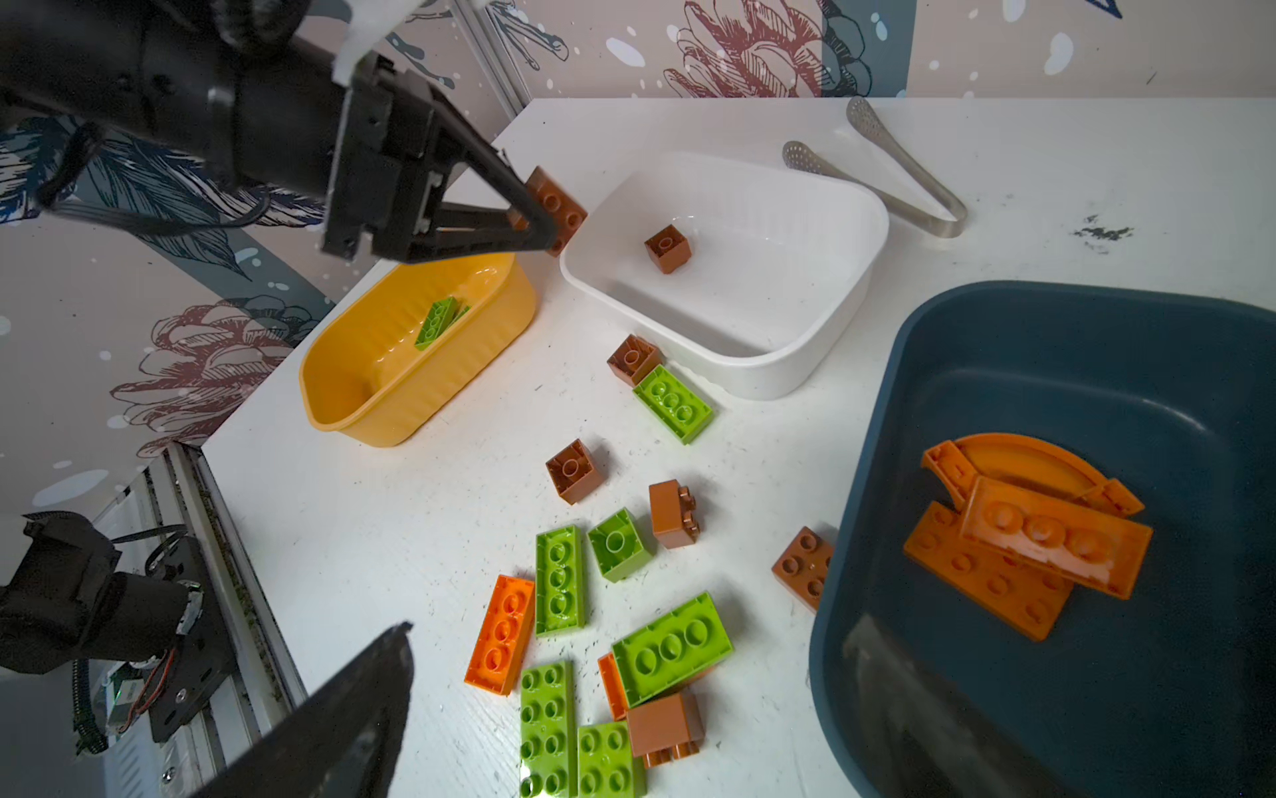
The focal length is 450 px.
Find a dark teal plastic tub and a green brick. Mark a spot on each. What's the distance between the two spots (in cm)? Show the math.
Dark teal plastic tub: pixel (1136, 378), depth ≈ 23.9 cm
Green brick: pixel (680, 644), depth ≈ 24.7 cm
Gap in the image plane ≈ 27.9 cm
Depth gap = 24.7 - 23.9 = 0.8 cm
Total distance = √(gap in the image plane² + depth gap²) = √(27.9² + 0.8²) = 27.9 cm
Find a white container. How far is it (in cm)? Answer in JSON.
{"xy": [746, 317], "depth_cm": 37.2}
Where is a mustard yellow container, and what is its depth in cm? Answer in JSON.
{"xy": [365, 378], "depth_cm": 51.9}
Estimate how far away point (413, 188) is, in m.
0.196
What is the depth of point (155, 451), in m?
0.614
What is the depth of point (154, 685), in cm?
39.0
